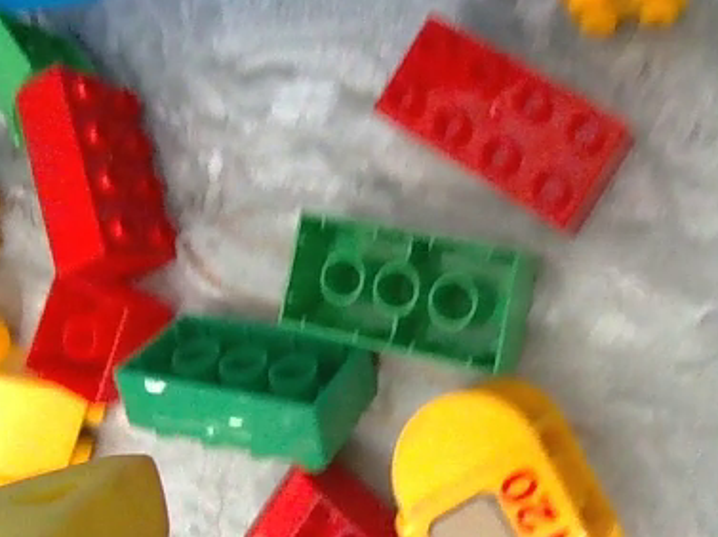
### sideways + vertical offset from gripper axis to the red brick at (503, 120)
Report lengths in millimeters. A rough figure will do.
right 9 millimeters, up 9 millimeters

### How far forward until the jaws are level with the red brick at (503, 120)?
(1) 228 millimeters (2) 59 millimeters (3) 116 millimeters
3

